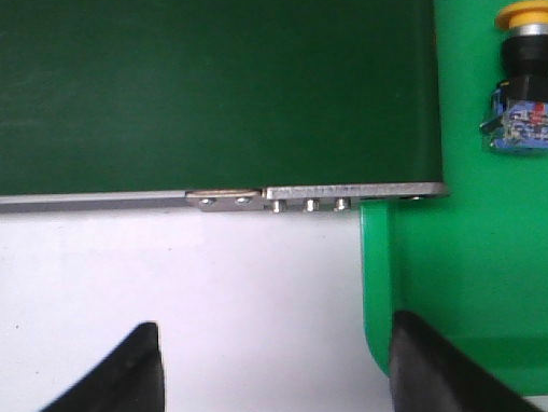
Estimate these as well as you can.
Would you say the spot at pixel (521, 370) or the spot at pixel (11, 153) is farther from the camera?
My answer is the spot at pixel (521, 370).
I want to know how far the spot at pixel (184, 388) is from the camera. Round it.
Maybe 28 centimetres.
The spot at pixel (266, 293) is how far from the camera? Round it.
Approximately 29 centimetres.
depth from camera for the spot at pixel (67, 347)
Round it.
The depth is 28 centimetres.
What's the range from the camera to the spot at pixel (155, 192)? Round it.
Looks like 22 centimetres.
What's the camera's distance to the spot at pixel (354, 228)? Round it.
The camera is 29 centimetres from the spot at pixel (354, 228).
What's the distance between the spot at pixel (266, 293) and the spot at pixel (67, 347)? Round it.
It comes to 11 centimetres.
